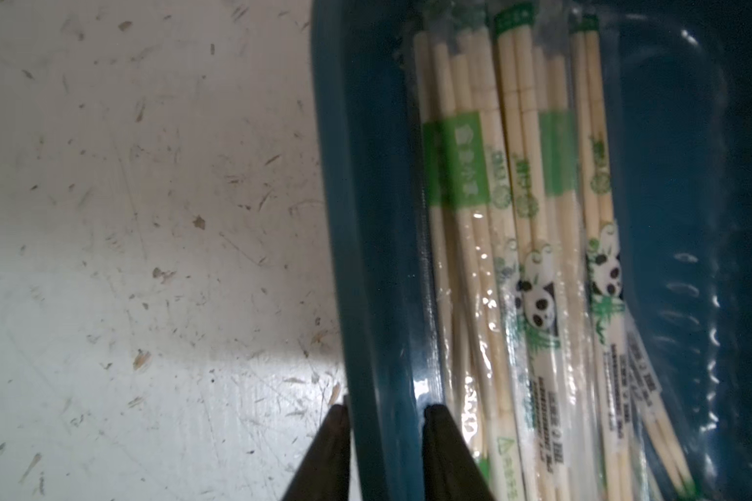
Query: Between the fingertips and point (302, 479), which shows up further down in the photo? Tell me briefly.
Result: In the photo, point (302, 479) appears further down.
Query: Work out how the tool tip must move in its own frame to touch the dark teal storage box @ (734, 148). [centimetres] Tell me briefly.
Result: About 13.8cm to the right, 5.8cm up and 7.0cm forward.
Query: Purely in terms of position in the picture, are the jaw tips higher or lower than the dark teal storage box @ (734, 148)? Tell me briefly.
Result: The jaw tips are lower in the picture.
